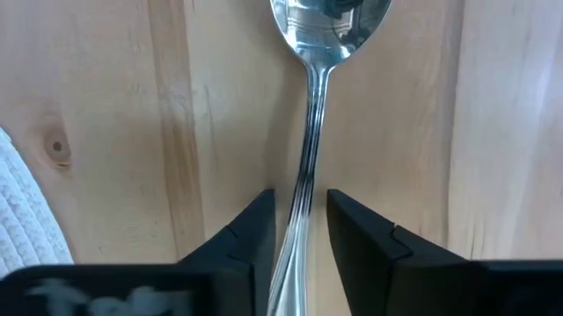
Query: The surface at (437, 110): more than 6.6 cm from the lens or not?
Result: yep
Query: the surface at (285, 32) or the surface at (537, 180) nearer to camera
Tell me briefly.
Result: The surface at (285, 32) is nearer the lens.
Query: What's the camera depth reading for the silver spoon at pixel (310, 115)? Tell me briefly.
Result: I'd estimate 9.7 cm.
